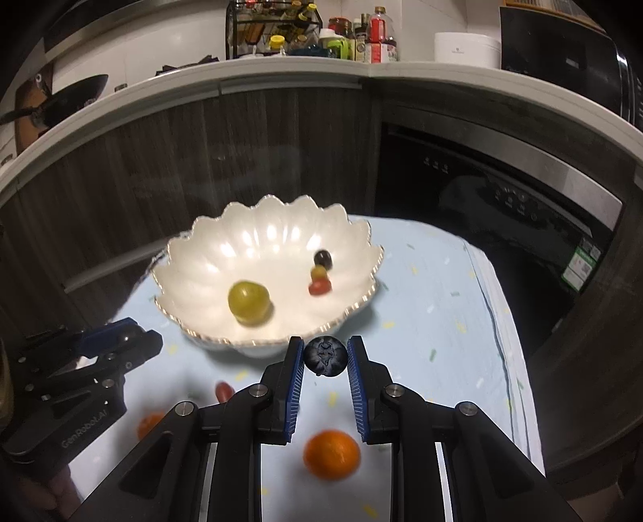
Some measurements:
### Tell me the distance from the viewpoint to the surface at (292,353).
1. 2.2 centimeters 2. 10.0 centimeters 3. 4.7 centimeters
2

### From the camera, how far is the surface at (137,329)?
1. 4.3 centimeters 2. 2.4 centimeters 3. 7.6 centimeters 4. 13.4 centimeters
4

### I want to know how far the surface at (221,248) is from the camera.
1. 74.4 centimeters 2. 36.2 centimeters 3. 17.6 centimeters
2

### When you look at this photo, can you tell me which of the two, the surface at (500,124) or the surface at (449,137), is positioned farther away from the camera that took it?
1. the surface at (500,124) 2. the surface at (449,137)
2

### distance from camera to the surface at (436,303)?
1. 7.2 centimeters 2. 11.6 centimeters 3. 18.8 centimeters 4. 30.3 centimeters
4

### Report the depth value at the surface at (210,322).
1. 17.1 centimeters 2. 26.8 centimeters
2

